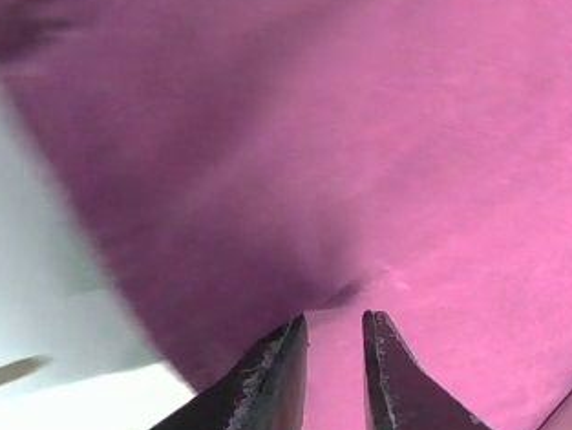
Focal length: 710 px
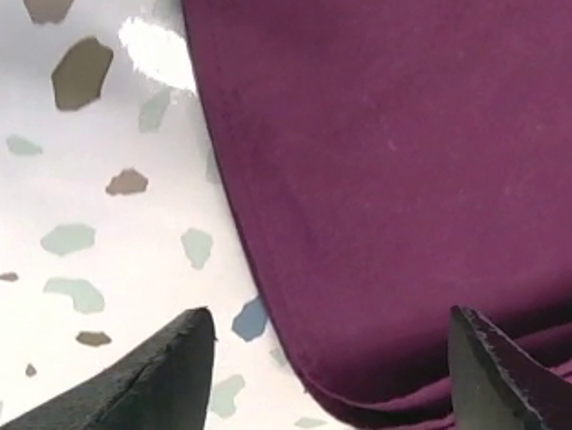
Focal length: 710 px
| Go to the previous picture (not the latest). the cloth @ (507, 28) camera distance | 11.7 centimetres |
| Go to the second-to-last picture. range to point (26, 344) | 11.5 centimetres |
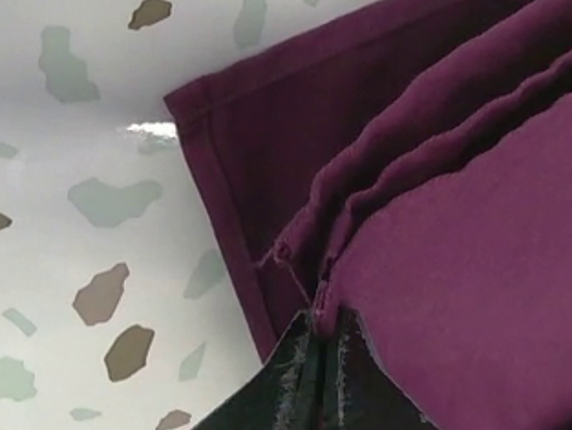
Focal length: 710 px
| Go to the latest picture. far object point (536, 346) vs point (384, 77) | point (536, 346) |
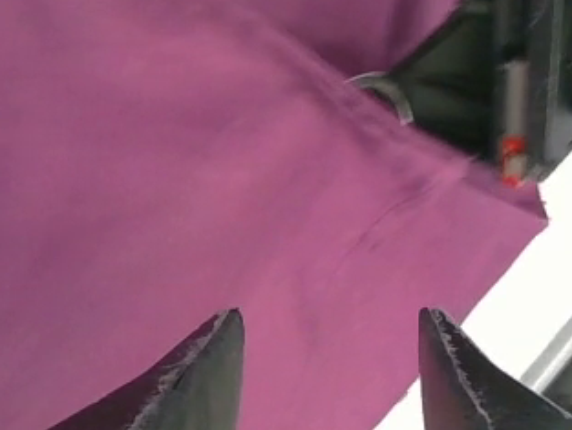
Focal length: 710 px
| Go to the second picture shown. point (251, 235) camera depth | 22.0 centimetres |
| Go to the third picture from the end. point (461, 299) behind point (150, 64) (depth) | 8.4 centimetres |
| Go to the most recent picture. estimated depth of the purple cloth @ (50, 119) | 23.6 centimetres |
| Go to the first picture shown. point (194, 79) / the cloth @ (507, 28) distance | 5.7 centimetres |
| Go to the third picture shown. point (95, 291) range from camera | 19.9 centimetres |
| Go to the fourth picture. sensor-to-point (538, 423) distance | 8.4 centimetres |
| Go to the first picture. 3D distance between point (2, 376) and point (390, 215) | 7.2 centimetres |
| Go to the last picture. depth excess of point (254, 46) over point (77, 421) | 17.4 centimetres |
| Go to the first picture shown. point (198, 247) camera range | 11.6 centimetres |
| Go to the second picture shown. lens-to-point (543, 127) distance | 23.0 centimetres |
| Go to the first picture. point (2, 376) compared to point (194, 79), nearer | point (194, 79) |
